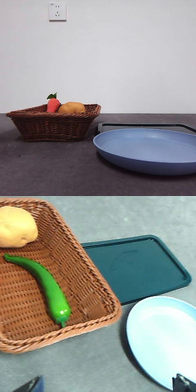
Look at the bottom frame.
[request] Shift the hand to face the potato @ column 8, row 226: how much over and up or down (cm)? Tell me briefly.
[reply] 15.9 cm left and 7.3 cm up, then it's aligned.
[request] How far does the arm still need to advance before the fingertips are even with the potato @ column 8, row 226 (cm)? Tell me briefly.
[reply] About 34.4 cm along the axis.
[request] Work out how far left or right the brown wicker basket @ column 93, row 287 is from the claw. (Unit: cm) Tell me briefly.
[reply] Best guess: 2.5 cm left.
[request] How far is it, along the gripper's heading, from the fingertips to the green pepper @ column 44, row 286 (cm)? Tell me briefly.
[reply] About 30.0 cm.
[request] What lateral offset separates the green pepper @ column 44, row 286 from the gripper's fingertips (cm)? Tell me briefly.
[reply] That's 10.0 cm left.
